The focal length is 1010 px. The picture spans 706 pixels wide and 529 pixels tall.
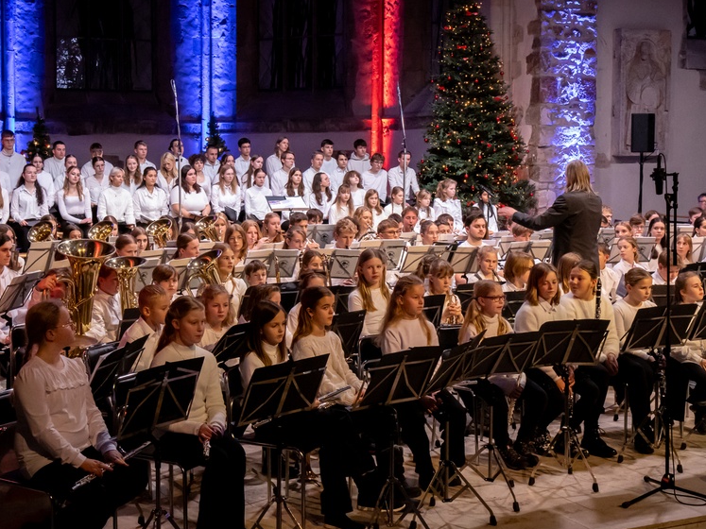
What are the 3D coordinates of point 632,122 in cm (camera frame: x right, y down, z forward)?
(427, -217, 1537)

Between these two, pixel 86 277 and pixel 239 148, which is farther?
pixel 239 148

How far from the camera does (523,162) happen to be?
16.1 meters

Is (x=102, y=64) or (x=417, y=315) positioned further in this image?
(x=102, y=64)

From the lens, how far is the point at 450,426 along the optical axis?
6.16 metres

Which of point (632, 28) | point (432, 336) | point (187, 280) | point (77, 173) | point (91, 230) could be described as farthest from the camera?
point (632, 28)

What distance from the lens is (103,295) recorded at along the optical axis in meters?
7.49

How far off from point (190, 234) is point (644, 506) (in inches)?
183

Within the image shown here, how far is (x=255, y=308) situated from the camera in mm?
5791

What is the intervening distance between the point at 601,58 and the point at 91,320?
38.4 feet

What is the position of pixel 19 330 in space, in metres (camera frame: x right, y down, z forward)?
(-2.36, 0.46, 7.17)

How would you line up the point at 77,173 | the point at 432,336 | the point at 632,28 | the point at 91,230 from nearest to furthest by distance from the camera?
the point at 432,336
the point at 91,230
the point at 77,173
the point at 632,28

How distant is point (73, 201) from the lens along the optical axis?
46.2ft

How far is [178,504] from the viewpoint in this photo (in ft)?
19.9

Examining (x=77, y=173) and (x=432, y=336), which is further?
(x=77, y=173)

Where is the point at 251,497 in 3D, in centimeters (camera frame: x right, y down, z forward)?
(-62, 144, 623)

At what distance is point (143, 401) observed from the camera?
15.7 feet

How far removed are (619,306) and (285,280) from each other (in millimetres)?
3442

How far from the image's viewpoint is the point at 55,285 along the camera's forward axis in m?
7.56

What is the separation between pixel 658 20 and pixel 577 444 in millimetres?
11993

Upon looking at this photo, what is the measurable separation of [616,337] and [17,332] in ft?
14.0

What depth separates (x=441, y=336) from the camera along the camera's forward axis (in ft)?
23.2

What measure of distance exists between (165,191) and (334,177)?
2931 mm
